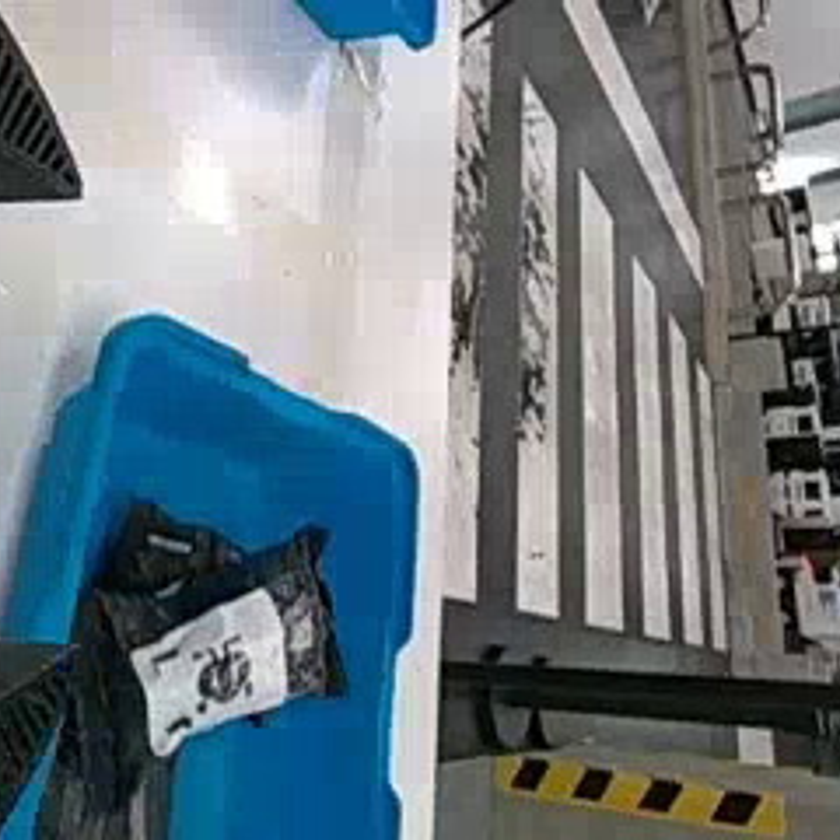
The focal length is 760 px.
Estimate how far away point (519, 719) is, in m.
2.466
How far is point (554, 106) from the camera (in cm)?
363.5
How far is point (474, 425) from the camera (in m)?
2.510
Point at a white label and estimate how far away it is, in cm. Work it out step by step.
Position in the image: (211, 670)
Edges: (147, 701), (281, 641)
Size in pixels = √((281 - 147)² + (701 - 641)²) = 147 px
Physical size ≈ 6.3 cm
Depth = focal length × physical size / size in pixels = 760 × 6.3 / 147 = 32.6 cm
